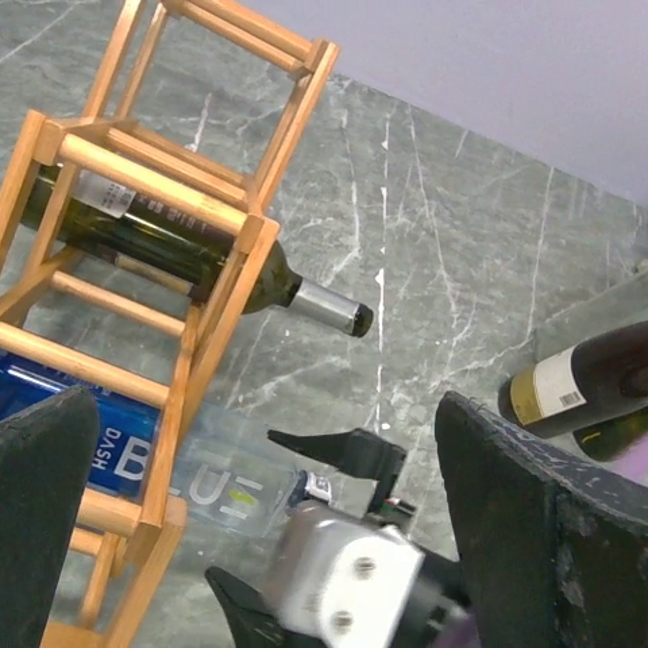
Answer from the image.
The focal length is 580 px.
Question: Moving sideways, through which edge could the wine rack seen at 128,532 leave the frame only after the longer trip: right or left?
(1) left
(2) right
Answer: 2

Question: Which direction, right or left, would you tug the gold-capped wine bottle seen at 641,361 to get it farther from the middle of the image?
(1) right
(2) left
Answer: 1

